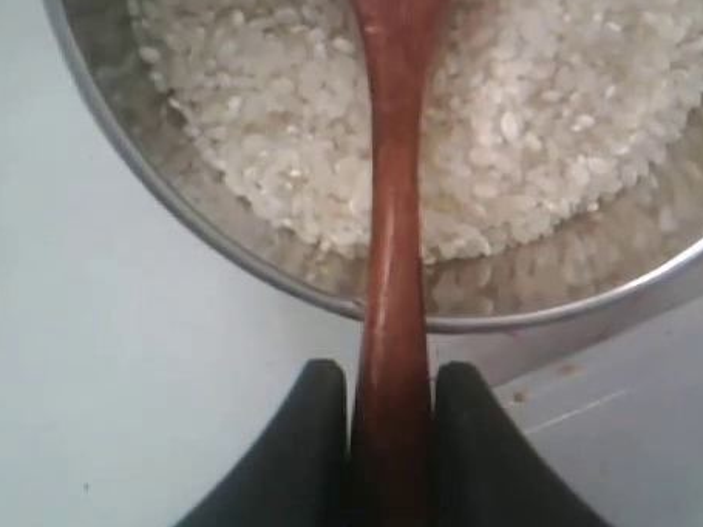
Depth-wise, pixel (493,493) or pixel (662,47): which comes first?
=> pixel (493,493)
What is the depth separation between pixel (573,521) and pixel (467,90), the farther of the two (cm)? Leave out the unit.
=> 7.3
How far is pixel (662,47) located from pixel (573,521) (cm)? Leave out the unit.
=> 10.6
